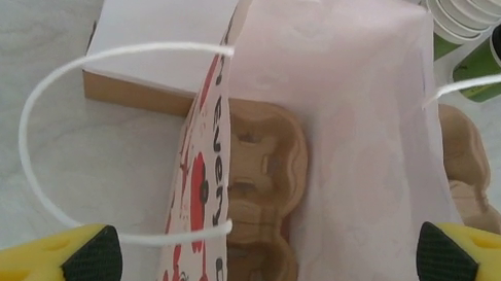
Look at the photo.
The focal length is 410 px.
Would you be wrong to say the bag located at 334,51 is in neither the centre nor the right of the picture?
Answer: yes
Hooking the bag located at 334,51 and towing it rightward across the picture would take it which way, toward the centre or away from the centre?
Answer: away from the centre
